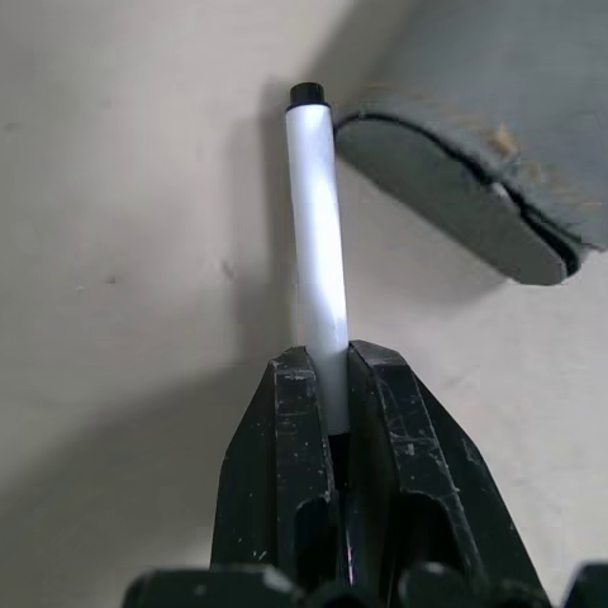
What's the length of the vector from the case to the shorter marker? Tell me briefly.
Roughly 40 mm.
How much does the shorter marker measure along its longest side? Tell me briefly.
It measures roughly 64 mm.
